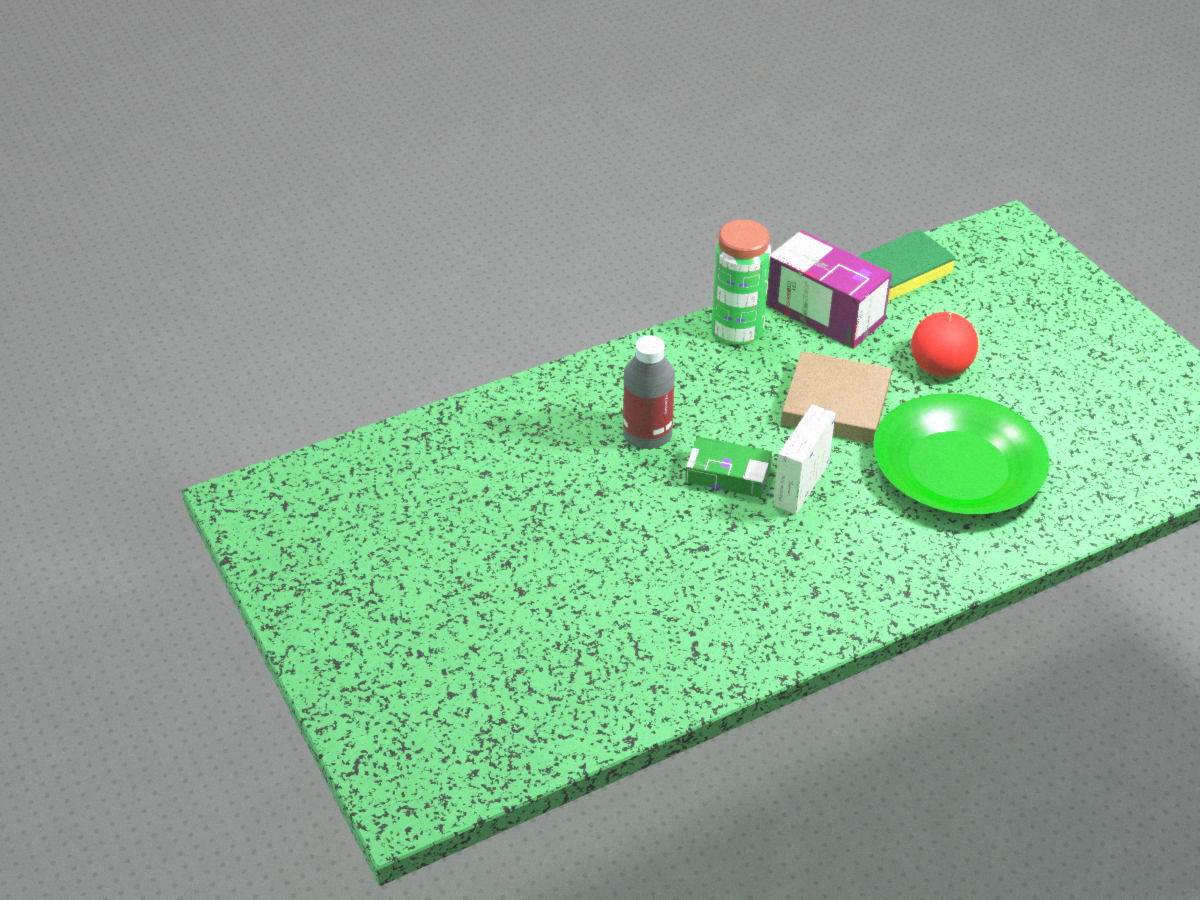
* **range to the jar at pixel (740,282):** 2.0m.
* **closest to lens, the box at pixel (728,466) or pixel (350,849):** The box at pixel (728,466).
* **farther object (pixel (648,175) | the sponge at pixel (911,261)):** Pixel (648,175).
